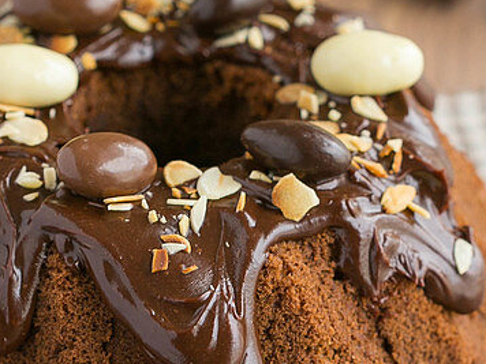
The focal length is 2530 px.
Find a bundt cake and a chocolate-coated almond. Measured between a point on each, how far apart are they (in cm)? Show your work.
Bundt cake: at (164, 308), depth ≈ 64.5 cm
Chocolate-coated almond: at (298, 149), depth ≈ 66.3 cm
Offset in the image plane ≈ 5.3 cm
Depth offset = 66.3 - 64.5 = 1.8 cm
Straight-line distance = sqrt(offset in the image plane^2 + depth offset^2) = sqrt(5.3^2 + 1.8^2) = 5.6 cm
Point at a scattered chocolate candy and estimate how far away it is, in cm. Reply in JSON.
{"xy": [17, 75], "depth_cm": 68.5}
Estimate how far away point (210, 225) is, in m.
0.66
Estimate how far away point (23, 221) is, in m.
0.66
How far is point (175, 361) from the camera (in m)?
0.65
